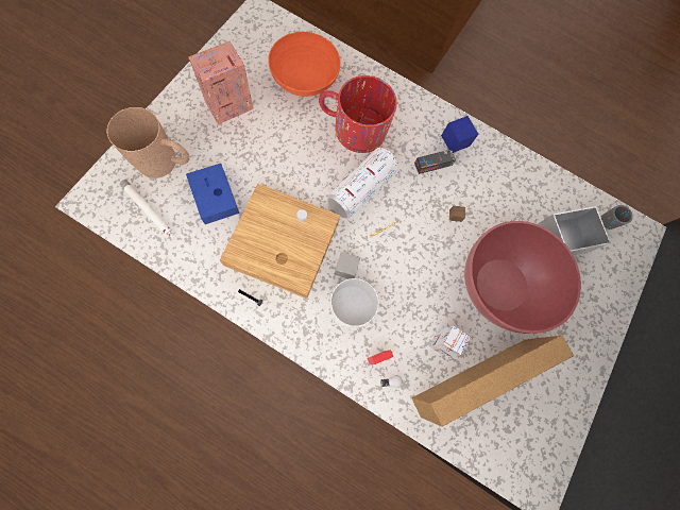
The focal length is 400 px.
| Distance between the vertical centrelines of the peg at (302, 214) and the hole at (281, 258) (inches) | 3.0 |
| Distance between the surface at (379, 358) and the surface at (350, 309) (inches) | 3.9 |
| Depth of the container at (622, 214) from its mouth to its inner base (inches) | 1.2 |
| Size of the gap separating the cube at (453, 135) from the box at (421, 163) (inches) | 0.3 |
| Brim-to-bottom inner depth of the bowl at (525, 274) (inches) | 3.0 |
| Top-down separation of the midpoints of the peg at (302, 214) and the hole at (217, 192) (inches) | 5.8 |
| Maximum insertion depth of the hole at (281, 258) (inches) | 0.4 |
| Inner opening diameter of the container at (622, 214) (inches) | 1.2 |
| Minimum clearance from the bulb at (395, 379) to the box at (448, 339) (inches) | 2.7 |
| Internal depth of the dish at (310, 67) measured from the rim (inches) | 1.5 |
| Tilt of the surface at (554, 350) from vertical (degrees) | 90 |
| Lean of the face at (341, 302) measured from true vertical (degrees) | 90 |
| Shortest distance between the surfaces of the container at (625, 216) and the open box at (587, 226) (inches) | 1.7 |
